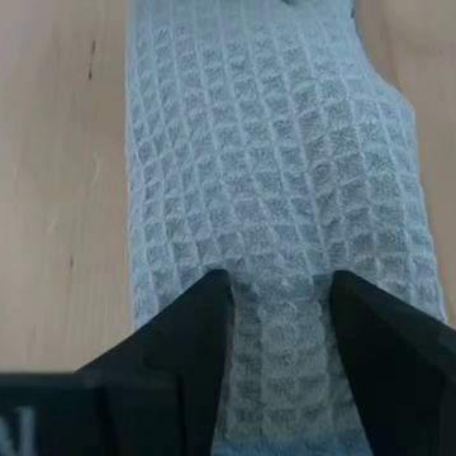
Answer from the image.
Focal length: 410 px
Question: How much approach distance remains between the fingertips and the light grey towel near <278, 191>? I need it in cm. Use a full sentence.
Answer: The light grey towel near <278, 191> lies ahead of the gripper tips, along the gripper axis, by 1.2 cm.

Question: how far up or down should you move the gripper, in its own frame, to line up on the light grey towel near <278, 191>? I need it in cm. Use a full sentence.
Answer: The gripper's vertical error to the light grey towel near <278, 191>, expressed in its own frame, is 2.6 cm up.

